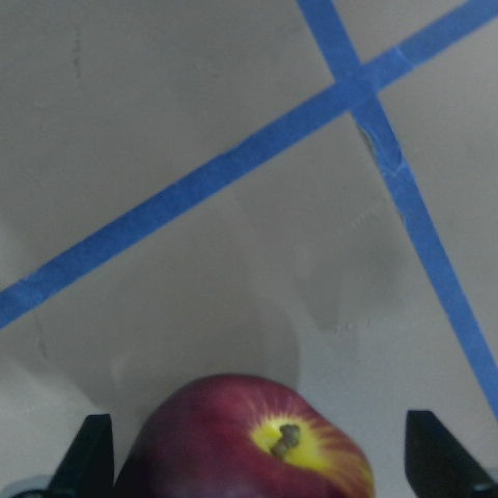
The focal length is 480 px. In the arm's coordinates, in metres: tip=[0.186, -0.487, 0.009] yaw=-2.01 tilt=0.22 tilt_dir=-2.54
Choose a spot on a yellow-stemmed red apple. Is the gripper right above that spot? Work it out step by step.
Yellow-stemmed red apple: at (232, 436)
Spot straight below the gripper: (255, 423)
Error right in the image ≈ -0.009 m
Error up in the image ≈ 0.001 m
Image right, in the arm's axes = (cos(yaw), sin(yaw)) = (cos(-2.01), sin(-2.01)) = (-0.425, -0.905)
Image up, in the arm's axes = (-sin(yaw), cos(yaw)) = (0.905, -0.425)
Move = error right * image right + error up * image up = -0.009 * (-0.425, -0.905) + 0.001 * (0.905, -0.425) = (0.005, 0.008) m
New position = tip + move = (0.186, -0.487) + (0.005, 0.008) = (0.191, -0.479) m
Distance to move = sqrt(0.005^2 + 0.008^2) = 0.009 m
Lined up (within 0.02 m)? 0.009 < 0.02, so yes
